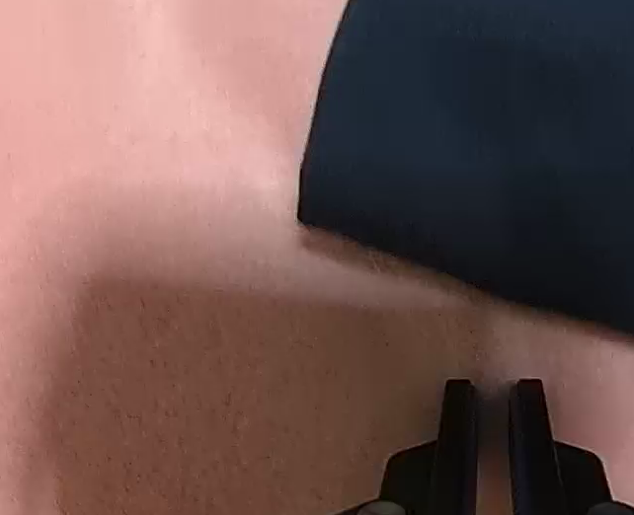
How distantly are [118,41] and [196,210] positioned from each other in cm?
4.3

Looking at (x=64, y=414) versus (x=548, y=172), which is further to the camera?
(x=64, y=414)

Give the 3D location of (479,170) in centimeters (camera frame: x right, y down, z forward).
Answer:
(2.7, -1.5, 10.1)

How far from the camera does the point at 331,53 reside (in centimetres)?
11.2

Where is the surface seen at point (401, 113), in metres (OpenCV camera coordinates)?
(0.014, -0.025, 0.105)

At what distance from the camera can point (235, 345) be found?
11.6 cm

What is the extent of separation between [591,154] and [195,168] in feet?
0.24

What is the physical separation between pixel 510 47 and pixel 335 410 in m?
0.07

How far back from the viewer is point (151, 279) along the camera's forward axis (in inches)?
4.72

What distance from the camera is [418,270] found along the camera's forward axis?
111 mm

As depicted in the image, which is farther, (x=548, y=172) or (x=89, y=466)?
(x=89, y=466)

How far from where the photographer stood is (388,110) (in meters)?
0.11

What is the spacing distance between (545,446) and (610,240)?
0.04 m

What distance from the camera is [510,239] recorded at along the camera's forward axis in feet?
0.33

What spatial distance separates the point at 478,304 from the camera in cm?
10.9

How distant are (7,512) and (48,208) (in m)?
0.07

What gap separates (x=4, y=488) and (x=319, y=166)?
107 millimetres

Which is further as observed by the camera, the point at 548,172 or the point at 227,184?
the point at 227,184

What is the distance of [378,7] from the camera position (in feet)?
0.35

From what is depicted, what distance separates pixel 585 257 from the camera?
9.8 centimetres

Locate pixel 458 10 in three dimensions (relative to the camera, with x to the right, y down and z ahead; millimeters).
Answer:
(23, -44, 101)
